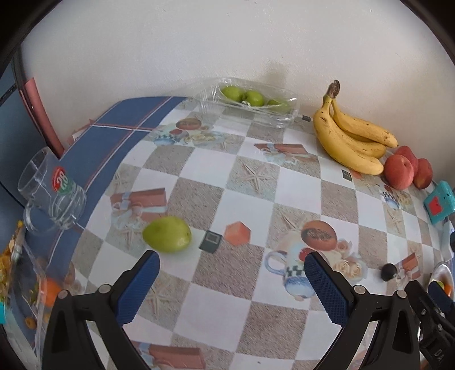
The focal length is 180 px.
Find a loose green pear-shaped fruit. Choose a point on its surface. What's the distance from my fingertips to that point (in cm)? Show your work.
Where the fingertips would meet: pixel (230, 246), depth ≈ 13.1 cm
Loose green pear-shaped fruit: pixel (167, 234), depth ≈ 16.3 cm
Forward = object depth - fingertip depth = 16.3 - 13.1 = 3.2 cm
Right of the fingertips ≈ -6.2 cm
Down from the fingertips ≈ -0.1 cm
Straight-line distance = sqrt(forward^2 + right^2 + down^2) = sqrt(3.2^2 + (-6.2)^2 + (-0.1)^2) = 7.0 cm
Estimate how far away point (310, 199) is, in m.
0.223
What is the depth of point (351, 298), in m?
0.057
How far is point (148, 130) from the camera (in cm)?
30.7
